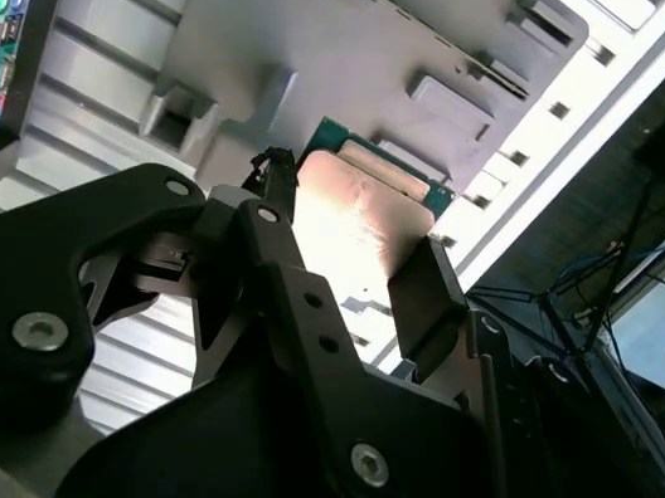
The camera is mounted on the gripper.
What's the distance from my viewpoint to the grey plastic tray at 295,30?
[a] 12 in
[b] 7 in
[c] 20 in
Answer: a
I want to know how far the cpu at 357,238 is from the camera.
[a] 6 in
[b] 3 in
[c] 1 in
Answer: a
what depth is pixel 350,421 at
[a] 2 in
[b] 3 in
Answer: b
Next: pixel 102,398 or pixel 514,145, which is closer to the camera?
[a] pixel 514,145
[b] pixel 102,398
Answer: a
